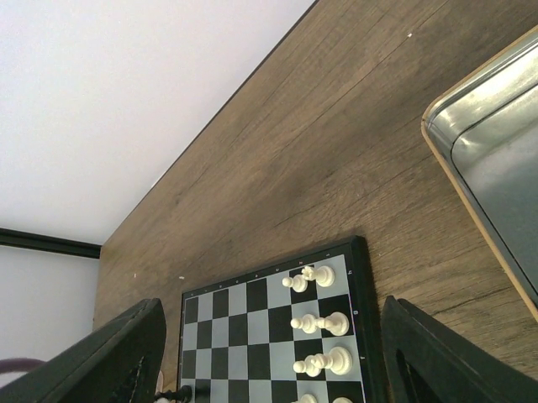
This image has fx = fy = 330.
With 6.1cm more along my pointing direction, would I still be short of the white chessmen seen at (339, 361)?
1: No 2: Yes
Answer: 2
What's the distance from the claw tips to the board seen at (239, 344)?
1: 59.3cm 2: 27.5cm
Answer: 2
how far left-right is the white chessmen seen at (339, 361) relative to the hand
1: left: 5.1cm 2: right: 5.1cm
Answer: 2
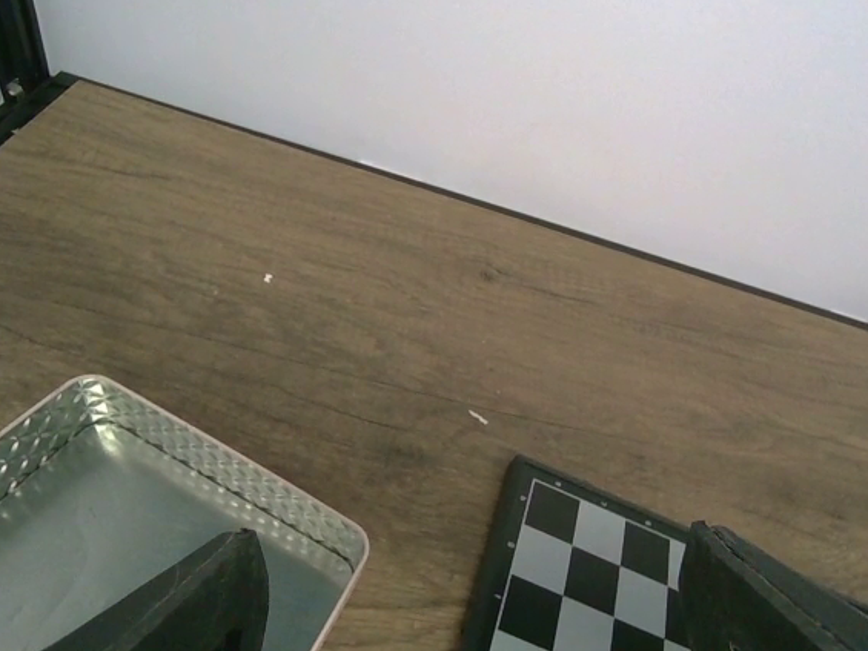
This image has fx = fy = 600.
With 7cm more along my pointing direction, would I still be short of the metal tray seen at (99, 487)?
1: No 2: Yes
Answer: 2
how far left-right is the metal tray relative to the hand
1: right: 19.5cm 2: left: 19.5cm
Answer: 2
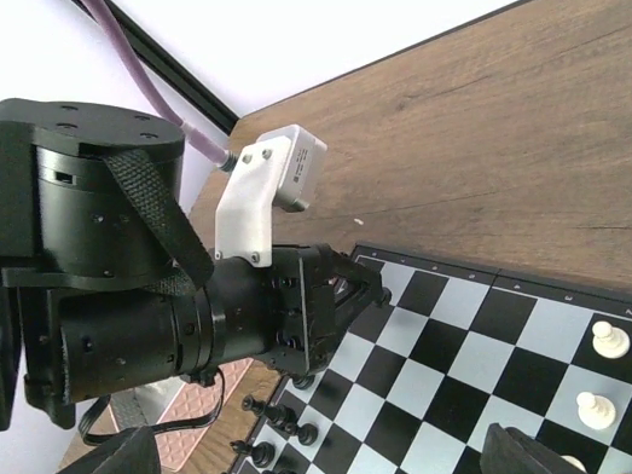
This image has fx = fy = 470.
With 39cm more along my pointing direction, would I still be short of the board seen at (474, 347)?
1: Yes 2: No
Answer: 2
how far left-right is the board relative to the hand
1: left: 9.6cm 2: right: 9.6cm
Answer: 2
